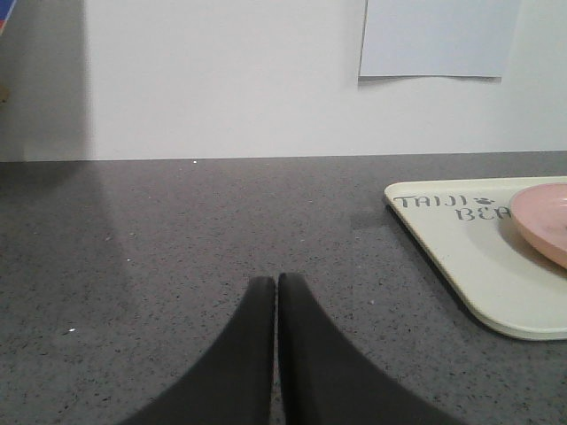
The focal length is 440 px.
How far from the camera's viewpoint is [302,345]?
81mm

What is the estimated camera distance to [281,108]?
0.652 m

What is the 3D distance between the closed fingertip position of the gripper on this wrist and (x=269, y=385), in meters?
0.052

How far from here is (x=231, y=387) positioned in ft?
0.219

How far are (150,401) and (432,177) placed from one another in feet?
1.491

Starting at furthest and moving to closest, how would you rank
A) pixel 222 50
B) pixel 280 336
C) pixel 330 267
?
pixel 222 50 > pixel 330 267 > pixel 280 336

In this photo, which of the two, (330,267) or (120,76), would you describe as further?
(120,76)

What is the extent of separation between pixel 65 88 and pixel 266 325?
2.081 feet

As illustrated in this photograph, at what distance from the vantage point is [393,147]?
67.8cm

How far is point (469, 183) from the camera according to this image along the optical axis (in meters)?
0.525

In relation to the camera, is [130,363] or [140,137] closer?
[130,363]

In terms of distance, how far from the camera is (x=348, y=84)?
2.102 ft

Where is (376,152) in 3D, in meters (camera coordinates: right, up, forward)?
(0.157, 0.061, 0.680)

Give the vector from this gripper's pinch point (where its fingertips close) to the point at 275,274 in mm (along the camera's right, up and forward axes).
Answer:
(1, -36, 234)

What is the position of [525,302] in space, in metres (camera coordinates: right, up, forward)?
(0.180, -0.079, 0.317)

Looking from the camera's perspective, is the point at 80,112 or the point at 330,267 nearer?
the point at 330,267

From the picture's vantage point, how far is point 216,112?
65.0cm

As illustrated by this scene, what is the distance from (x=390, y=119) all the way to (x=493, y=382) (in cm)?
46.8

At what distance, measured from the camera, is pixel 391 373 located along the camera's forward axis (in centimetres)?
25.7

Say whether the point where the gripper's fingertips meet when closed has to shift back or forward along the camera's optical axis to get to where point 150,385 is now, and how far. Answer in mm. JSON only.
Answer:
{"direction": "forward", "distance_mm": 129}

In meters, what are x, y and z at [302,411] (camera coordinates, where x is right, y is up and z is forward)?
(0.004, -0.033, 0.067)

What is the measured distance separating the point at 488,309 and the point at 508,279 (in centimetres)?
5.1

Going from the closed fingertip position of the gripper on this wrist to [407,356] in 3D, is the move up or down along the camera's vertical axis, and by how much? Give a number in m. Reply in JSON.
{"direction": "down", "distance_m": 0.071}

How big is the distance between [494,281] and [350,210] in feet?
0.552

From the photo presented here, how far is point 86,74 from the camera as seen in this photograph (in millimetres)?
617

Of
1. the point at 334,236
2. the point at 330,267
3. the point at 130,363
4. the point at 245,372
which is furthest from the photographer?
the point at 334,236

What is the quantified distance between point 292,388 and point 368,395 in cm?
1.9
